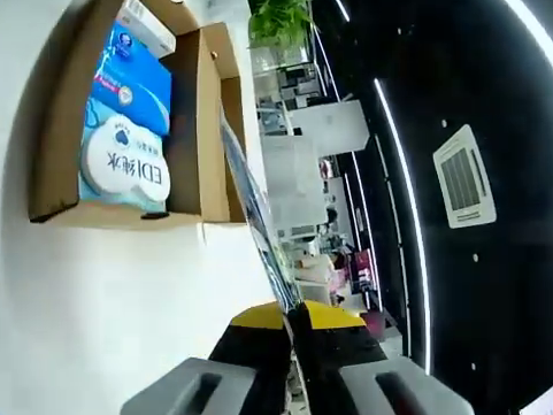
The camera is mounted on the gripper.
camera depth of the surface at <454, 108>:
2.1 metres
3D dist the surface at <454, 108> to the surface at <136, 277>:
3.1 metres
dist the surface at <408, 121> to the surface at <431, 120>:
0.6 metres
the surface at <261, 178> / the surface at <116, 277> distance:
0.8 metres
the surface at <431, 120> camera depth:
2.6 metres
